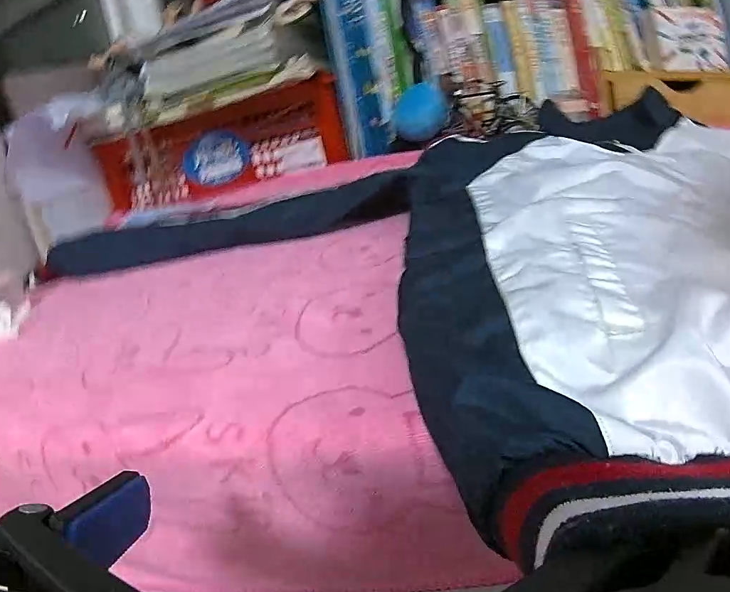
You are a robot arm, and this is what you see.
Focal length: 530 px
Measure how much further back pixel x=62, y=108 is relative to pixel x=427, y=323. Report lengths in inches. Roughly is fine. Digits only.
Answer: 13
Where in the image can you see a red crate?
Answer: x=221, y=152
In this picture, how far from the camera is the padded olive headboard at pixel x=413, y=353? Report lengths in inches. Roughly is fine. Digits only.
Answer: padded olive headboard not found
